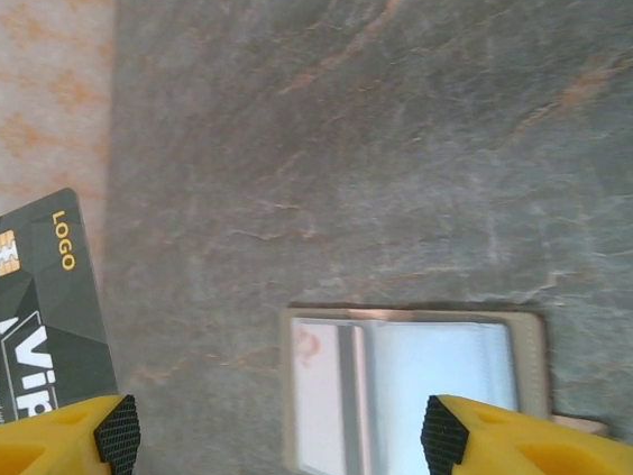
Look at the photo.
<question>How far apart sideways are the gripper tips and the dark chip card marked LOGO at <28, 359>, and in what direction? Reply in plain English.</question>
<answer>The left/right displacement of the dark chip card marked LOGO at <28, 359> relative to the tool tip is 6.7 centimetres left.</answer>
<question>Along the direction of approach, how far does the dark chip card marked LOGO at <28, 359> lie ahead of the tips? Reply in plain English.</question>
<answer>The dark chip card marked LOGO at <28, 359> lies ahead of the gripper tips, along the gripper axis, by 2.2 centimetres.</answer>
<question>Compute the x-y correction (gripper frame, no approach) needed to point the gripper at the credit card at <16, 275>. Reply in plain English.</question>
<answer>The gripper is lined up with the credit card at <16, 275> once it moves 7.1 centimetres left and 1.5 centimetres up.</answer>
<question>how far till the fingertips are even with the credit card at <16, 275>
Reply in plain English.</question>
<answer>For the fingertips to be even with the credit card at <16, 275>, the arm must advance 3.4 centimetres.</answer>
